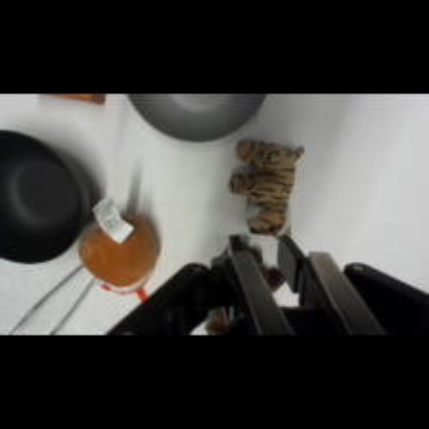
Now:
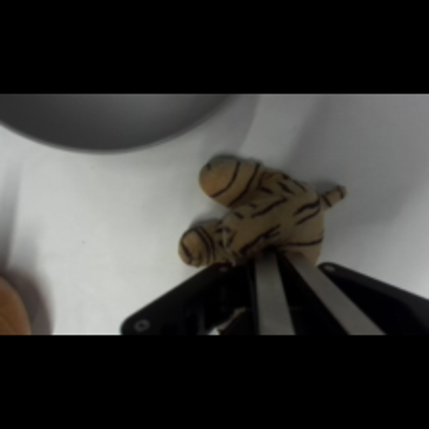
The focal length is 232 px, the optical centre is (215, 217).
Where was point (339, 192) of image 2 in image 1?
[302, 150]
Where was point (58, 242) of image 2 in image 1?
[163, 195]
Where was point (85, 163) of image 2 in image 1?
[176, 152]
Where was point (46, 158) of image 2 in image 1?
[156, 152]
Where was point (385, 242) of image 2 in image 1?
[328, 172]
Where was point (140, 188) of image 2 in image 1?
[204, 161]
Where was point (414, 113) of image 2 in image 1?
[331, 107]
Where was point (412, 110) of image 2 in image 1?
[329, 106]
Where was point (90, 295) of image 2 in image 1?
[181, 223]
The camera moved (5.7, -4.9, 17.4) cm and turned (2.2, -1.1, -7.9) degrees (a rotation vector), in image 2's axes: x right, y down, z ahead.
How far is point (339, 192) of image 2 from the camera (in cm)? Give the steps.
In image 1: (302, 150)
Lens distortion: small
With the camera's turn undone = (302, 150) rotated by (-2.2, 1.1, 7.9) degrees = (314, 172)
Parallax in x = 314 - 339 = -25 px
Pixels from centre = 314 - 215 = 99 px
Depth = (focal length * move right - pixels from centre * move ahead) / parallax = (232 * 5.7 - 99 * 17.4) / (-25) = (1322.4 - 1722.6) / (-25) = -400.2 / (-25) = 16.0 cm
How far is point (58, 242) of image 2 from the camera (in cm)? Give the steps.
In image 1: (163, 195)
Lens distortion: small
With the camera's turn undone = (163, 195) rotated by (-2.2, 1.1, 7.9) degrees = (171, 197)
Parallax in x = 171 - 58 = 113 px
Pixels from centre = 171 - 215 = -44 px
Depth = (focal length * move right - pixels from centre * move ahead) / parallax = (232 * 5.7 - (-44) * 17.4) / 113 = (1322.4 - (-765.6)) / 113 = 2088 / 113 = 18.5 cm
